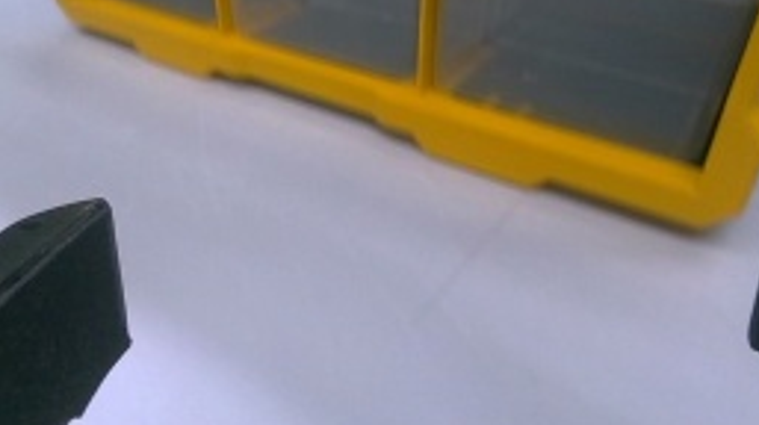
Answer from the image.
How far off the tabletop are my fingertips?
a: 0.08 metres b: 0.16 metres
a
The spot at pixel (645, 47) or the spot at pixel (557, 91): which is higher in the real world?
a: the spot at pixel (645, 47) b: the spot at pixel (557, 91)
a
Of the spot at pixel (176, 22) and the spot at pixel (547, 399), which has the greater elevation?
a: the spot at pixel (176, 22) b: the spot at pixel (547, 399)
a
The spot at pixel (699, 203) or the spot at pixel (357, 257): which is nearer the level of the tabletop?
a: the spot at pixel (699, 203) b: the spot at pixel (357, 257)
b
